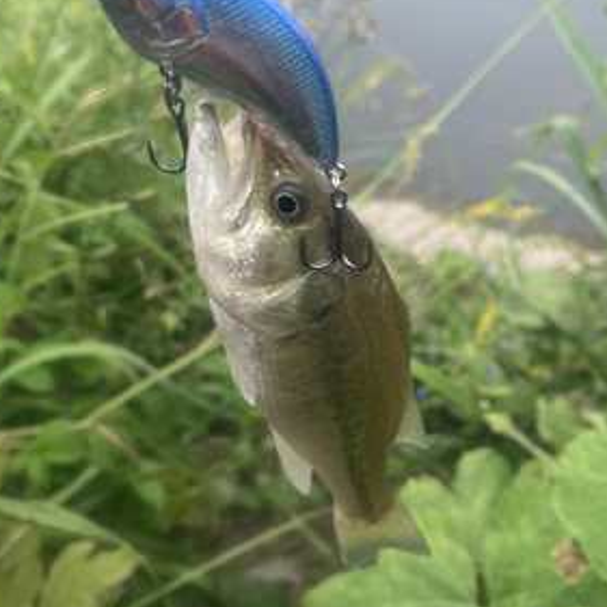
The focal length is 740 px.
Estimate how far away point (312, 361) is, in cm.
17.9
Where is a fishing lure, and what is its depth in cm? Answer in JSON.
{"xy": [214, 31], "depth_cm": 15.2}
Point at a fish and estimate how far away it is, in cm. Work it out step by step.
Location: (307, 322)
Endpoints: (208, 102), (398, 547)
Apparent size = sqrt((398 - 208)**2 + (547 - 102)**2) = 484 px
Real size ~ 11.2 cm
Depth = focal length * real size / apparent size = 740 * 11.2 / 484 = 17.1 cm
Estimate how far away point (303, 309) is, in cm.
17.2
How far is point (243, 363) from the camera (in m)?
0.181
